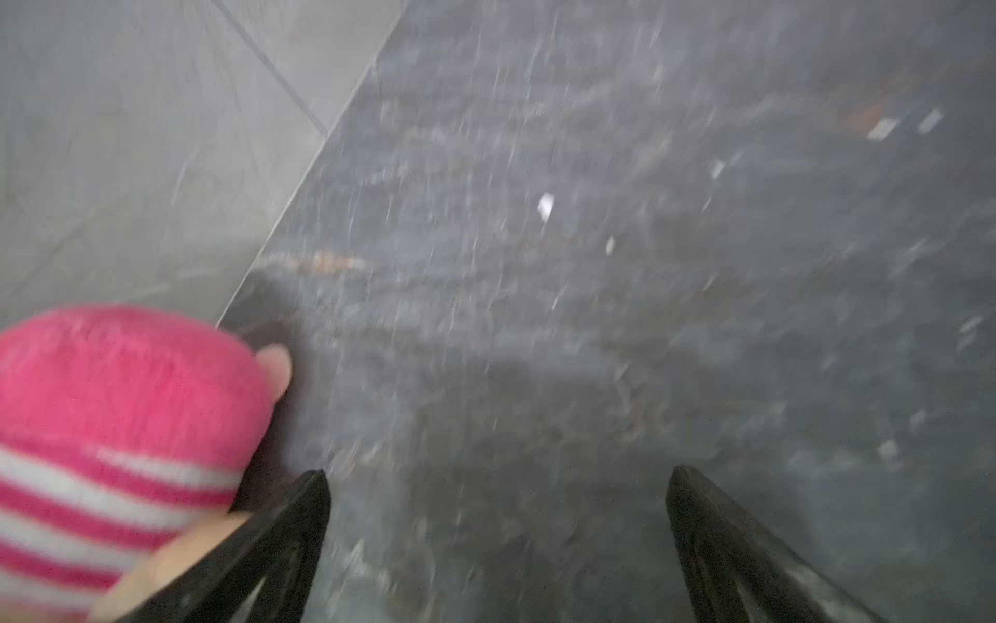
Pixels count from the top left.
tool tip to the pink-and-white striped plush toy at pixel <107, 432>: 125mm.
